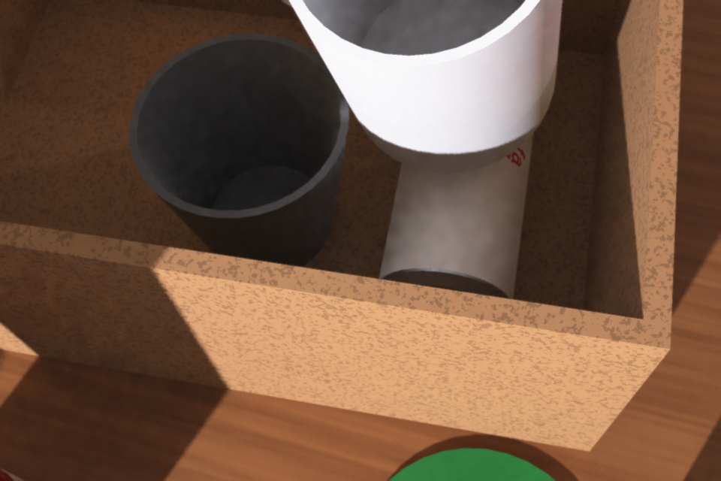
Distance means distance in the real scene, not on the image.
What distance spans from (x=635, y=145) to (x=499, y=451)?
0.13 meters

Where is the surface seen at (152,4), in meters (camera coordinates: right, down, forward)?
(-0.108, -0.123, 0.454)

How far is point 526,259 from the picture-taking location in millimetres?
378

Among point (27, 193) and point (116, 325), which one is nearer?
point (116, 325)

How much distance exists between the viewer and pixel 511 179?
1.132ft

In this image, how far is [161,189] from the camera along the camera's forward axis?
31.2cm

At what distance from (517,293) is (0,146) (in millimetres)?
253

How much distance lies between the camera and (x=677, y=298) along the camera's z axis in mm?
370

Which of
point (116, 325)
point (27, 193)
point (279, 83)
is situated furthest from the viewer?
point (27, 193)

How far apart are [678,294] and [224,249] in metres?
0.19

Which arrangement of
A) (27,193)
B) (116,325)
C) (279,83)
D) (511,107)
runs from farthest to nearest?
(27,193), (279,83), (116,325), (511,107)

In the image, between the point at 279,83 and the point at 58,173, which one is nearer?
the point at 279,83

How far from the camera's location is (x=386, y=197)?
395mm

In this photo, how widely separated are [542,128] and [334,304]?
0.19m

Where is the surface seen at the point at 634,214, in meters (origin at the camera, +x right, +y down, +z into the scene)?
(0.087, -0.008, 0.278)

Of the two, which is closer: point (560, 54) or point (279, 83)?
point (279, 83)

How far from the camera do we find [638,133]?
29.4cm

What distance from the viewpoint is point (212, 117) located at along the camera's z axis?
1.206 ft

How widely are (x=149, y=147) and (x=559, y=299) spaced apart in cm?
17.9

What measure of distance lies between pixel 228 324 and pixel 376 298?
0.06m

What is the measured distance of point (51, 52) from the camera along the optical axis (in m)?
0.44

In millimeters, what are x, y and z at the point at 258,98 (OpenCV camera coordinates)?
(-43, -60, 366)

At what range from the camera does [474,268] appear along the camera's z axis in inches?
12.66
